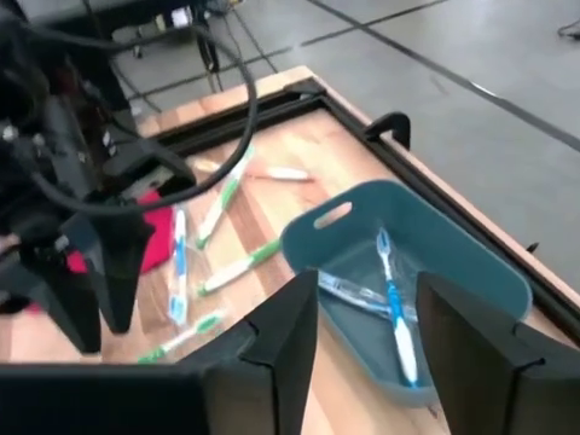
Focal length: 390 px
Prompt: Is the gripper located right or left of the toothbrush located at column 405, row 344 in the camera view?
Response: left

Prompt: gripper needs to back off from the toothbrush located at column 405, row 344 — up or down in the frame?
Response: up

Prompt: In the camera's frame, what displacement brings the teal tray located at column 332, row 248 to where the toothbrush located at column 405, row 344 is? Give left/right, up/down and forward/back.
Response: 0.063m to the right, 0.078m down and 0.093m back

